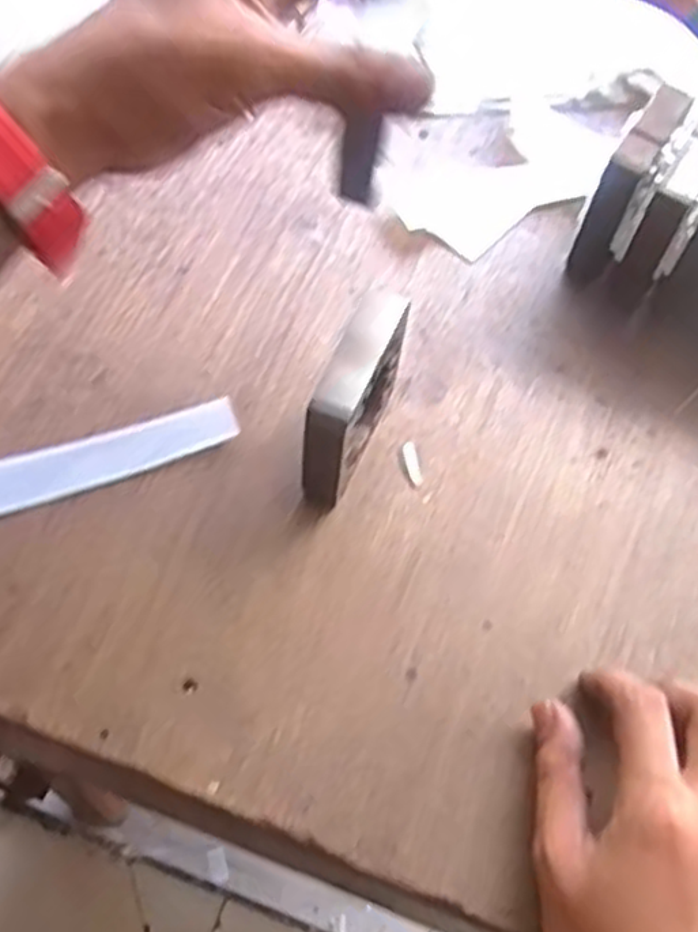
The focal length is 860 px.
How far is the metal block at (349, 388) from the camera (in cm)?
39.1
